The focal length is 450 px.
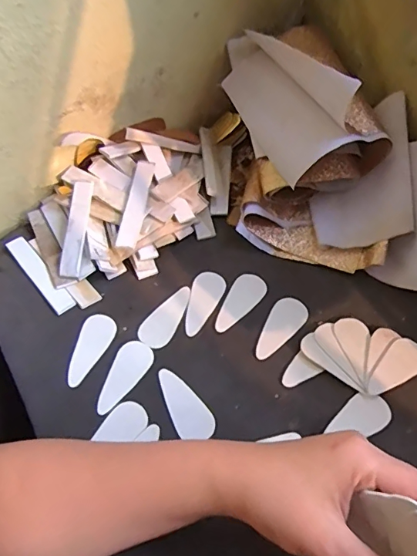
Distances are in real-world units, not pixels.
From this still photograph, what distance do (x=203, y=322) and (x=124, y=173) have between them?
0.609 feet

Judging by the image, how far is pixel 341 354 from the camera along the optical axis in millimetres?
412

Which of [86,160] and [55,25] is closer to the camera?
[55,25]

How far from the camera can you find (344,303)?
443 millimetres

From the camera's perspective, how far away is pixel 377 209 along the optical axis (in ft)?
1.47

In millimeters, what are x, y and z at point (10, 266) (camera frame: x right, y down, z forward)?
(-206, -12, 466)

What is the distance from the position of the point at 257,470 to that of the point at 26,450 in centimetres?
17.6

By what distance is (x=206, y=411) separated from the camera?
387mm

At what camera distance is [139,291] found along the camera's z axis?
0.46 m

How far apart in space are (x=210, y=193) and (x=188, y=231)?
0.05m

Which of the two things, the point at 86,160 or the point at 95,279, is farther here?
the point at 86,160

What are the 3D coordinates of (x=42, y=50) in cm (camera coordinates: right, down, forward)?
(-14.7, -20.0, 39.2)

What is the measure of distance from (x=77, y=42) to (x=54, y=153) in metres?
0.11

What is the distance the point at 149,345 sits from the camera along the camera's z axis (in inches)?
16.65

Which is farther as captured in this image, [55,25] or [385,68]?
[385,68]

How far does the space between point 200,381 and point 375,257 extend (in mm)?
202

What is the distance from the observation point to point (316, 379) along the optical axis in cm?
40.3

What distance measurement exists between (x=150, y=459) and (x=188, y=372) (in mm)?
124

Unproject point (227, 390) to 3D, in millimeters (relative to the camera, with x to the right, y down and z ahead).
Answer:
(16, 98, 401)

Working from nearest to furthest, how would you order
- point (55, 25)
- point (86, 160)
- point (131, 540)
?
1. point (131, 540)
2. point (55, 25)
3. point (86, 160)

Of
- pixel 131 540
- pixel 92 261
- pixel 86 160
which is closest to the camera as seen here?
pixel 131 540

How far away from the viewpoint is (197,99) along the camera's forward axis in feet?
1.73

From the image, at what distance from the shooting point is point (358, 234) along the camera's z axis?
0.46 m
